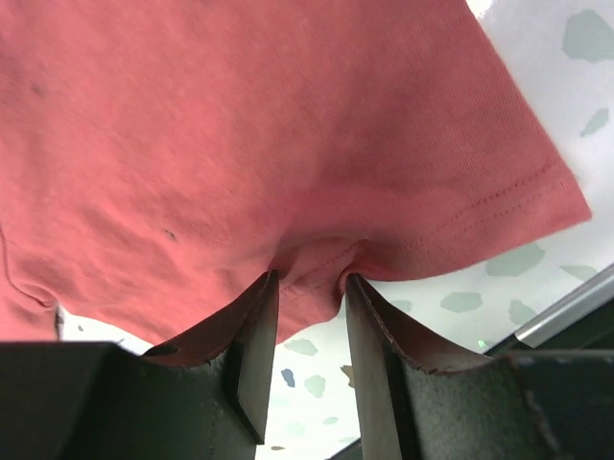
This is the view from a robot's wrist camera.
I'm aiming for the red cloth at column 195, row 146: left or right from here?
left
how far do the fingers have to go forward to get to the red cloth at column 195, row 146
about 2.1 centimeters
